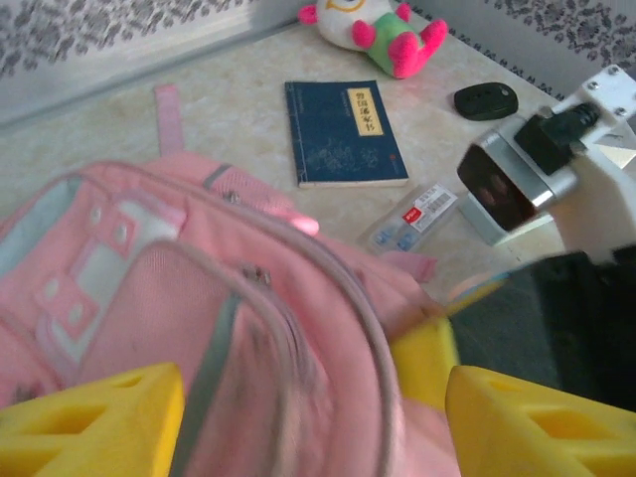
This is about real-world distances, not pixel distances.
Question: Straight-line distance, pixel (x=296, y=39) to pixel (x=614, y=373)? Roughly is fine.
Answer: roughly 62 cm

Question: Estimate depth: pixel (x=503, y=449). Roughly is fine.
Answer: roughly 7 cm

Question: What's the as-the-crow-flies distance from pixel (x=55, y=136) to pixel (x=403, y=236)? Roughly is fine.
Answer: roughly 41 cm

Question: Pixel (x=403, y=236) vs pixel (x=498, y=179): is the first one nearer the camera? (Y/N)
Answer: N

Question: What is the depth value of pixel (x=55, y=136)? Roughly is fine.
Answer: roughly 45 cm

